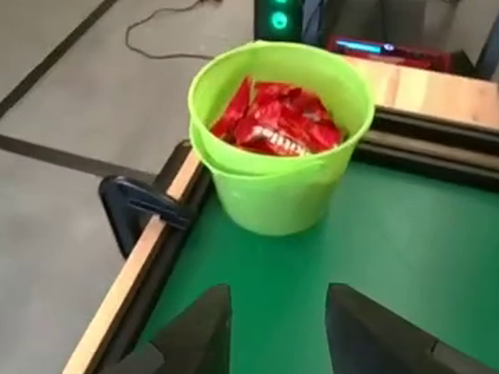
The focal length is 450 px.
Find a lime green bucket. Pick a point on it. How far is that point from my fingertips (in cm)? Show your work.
Where the fingertips would meet: at (284, 306), depth ≈ 11.0 cm
Lime green bucket: at (275, 189), depth ≈ 34.1 cm
Forward = object depth − fingertip depth = 34.1 − 11.0 = 23.1 cm
Right of the fingertips ≈ 1.4 cm
Down from the fingertips ≈ -4.9 cm
Distance = √(forward² + right² + down²) = √(23.1² + 1.4² + (-4.9)²) = 23.7 cm
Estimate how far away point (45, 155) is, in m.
1.681
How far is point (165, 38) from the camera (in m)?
2.132
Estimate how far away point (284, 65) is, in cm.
39.7
